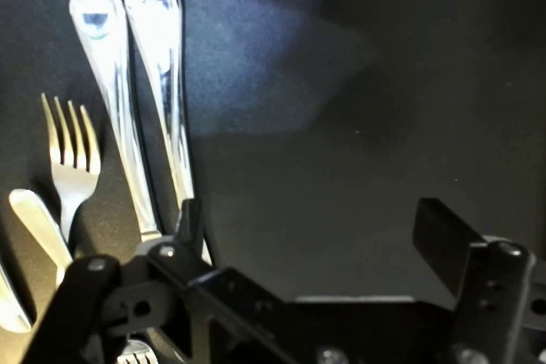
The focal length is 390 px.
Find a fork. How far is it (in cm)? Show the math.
Position in the image: (75, 166)
Endpoints: (50, 168), (100, 162)
Apparent span = √((100 − 50)² + (168 − 162)²) = 50 px
Real span ≈ 2.7 cm
Distance from the camera = focal length × real span ÷ apparent span = 390 × 2.7 ÷ 50 = 21.1 cm
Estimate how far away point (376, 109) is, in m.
0.177
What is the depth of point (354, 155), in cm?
18.7
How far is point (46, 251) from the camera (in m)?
0.219
